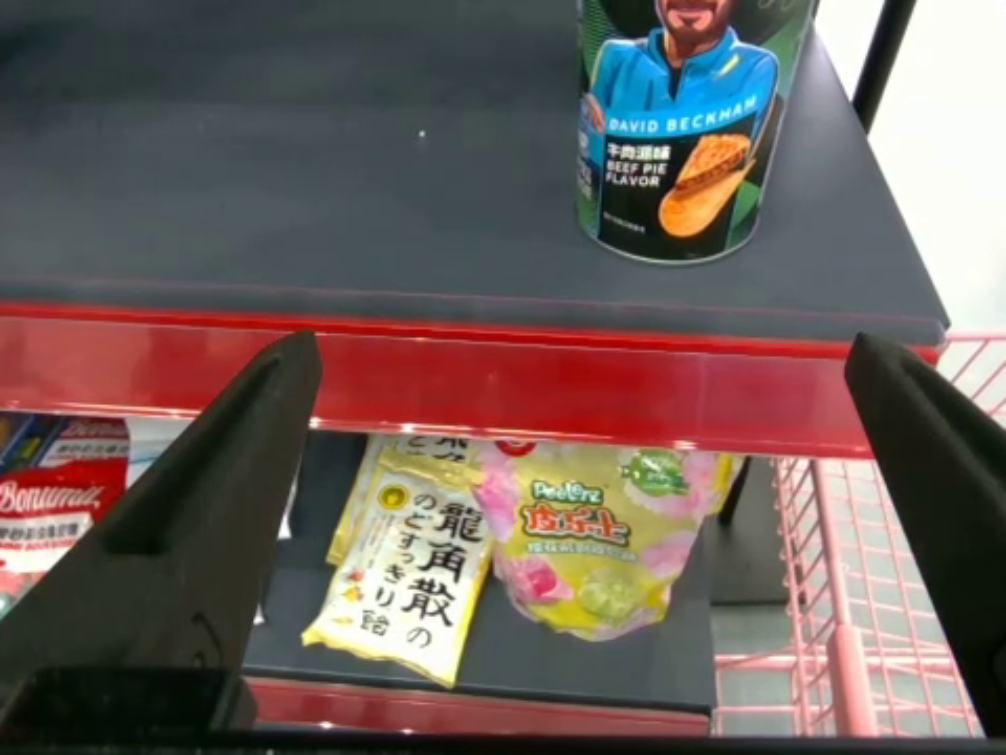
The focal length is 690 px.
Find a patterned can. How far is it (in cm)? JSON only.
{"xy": [686, 59], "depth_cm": 18.5}
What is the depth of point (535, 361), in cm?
22.3
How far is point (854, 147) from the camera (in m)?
0.281
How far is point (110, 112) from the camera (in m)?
0.324
